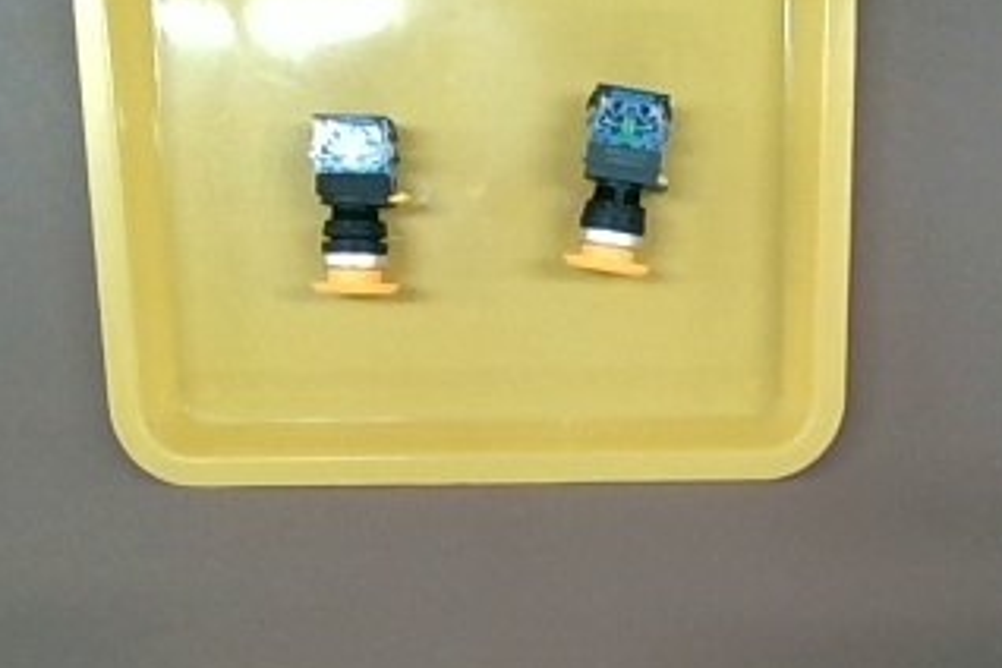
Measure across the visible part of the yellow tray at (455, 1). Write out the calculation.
Real size ≈ 33.6 cm
Edges: (88, 178), (847, 171)
Size in the image = √((847 - 88)² + (178 - 171)²) = 759 px
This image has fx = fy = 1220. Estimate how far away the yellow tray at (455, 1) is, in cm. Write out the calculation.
Distance from the camera = focal length · real size / size in the image = 1220 · 33.6 / 759 = 54.0 cm
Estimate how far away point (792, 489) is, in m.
0.59
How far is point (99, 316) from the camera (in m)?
0.57
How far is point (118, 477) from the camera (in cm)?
58.6
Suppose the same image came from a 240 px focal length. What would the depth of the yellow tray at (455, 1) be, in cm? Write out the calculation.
Distance from the camera = focal length · real size / size in the image = 240 · 33.6 / 759 = 10.6 cm
